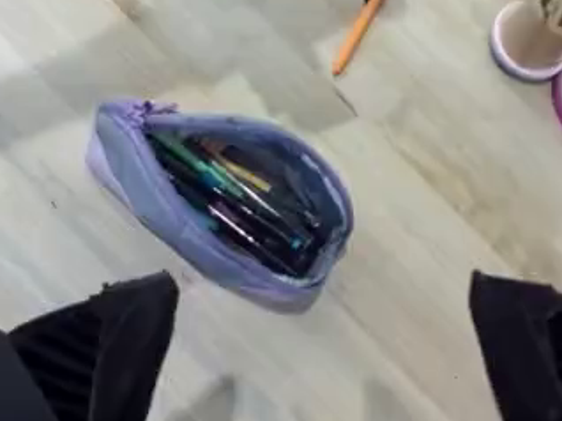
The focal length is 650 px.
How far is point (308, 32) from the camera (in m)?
0.589
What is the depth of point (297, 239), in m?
0.507
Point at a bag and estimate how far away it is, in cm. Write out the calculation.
Position in the image: (147, 138)
Edges: (94, 128), (341, 252)
Span in the image = √((341 − 94)² + (252 − 128)²) = 276 px
Real span ≈ 20.8 cm
Distance from the camera = focal length × real span ÷ span in the image = 650 × 20.8 ÷ 276 = 49.0 cm
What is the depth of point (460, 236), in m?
0.570
